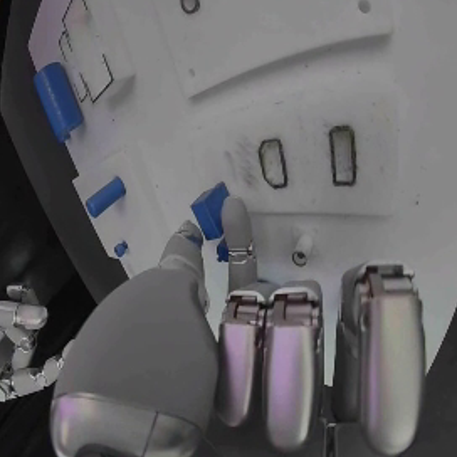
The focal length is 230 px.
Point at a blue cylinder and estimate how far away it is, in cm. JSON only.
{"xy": [116, 189], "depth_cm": 19.4}
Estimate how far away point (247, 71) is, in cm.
9.7
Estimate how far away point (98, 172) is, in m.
0.22
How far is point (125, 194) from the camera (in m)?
0.20
